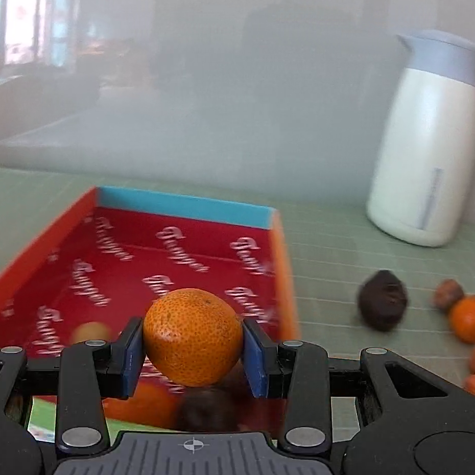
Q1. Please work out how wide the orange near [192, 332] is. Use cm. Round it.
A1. 4 centimetres

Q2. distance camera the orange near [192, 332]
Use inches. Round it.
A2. 5 inches

